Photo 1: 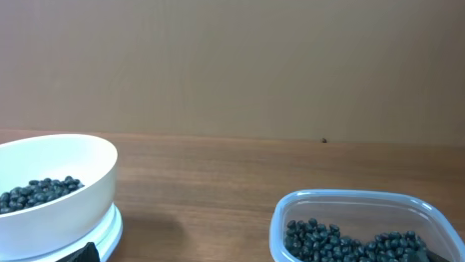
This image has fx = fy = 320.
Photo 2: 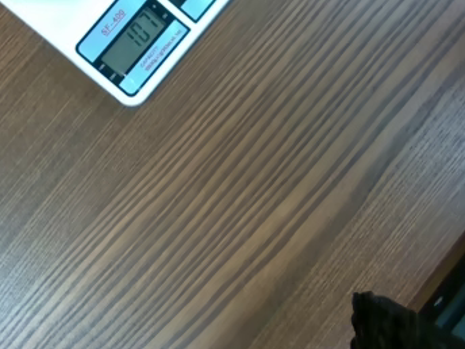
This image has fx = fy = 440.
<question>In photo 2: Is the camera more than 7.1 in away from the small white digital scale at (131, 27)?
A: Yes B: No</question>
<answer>A</answer>
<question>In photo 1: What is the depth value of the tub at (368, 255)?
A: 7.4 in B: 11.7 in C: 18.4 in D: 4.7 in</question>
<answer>B</answer>
